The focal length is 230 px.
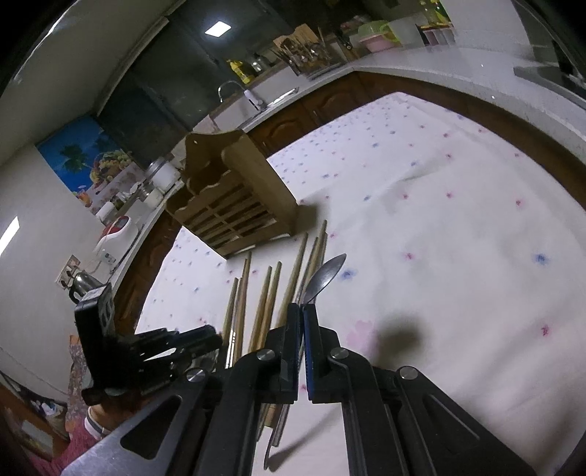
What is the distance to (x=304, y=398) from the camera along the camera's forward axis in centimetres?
15.1

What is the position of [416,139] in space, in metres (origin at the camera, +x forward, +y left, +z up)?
(0.263, -0.170, 0.160)

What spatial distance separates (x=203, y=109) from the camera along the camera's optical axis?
1626mm

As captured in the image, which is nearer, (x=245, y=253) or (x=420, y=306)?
(x=420, y=306)

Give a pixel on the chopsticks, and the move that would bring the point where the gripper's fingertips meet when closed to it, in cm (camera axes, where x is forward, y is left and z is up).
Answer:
[271,300], offset (11.0, 3.0, -1.7)

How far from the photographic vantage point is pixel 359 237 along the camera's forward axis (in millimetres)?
222

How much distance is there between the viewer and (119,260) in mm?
1082

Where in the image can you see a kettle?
[82,282]

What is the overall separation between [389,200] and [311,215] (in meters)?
0.11

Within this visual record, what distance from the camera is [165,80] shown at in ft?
4.50

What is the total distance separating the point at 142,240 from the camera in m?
1.08

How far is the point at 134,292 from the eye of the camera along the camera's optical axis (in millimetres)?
949

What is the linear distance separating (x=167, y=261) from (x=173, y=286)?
0.17 meters

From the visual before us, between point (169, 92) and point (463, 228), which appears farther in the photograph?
point (169, 92)

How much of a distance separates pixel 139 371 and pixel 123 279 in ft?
3.51

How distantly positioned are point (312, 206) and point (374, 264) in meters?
0.15

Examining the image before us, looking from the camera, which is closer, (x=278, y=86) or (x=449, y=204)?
(x=449, y=204)

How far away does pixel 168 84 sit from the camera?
1.41m

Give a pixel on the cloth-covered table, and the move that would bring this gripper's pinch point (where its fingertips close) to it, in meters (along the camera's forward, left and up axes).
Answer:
(458,237), offset (0.024, -0.132, 0.048)

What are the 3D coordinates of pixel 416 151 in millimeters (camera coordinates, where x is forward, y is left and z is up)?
(246, -156, 131)

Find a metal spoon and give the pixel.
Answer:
[324,274]
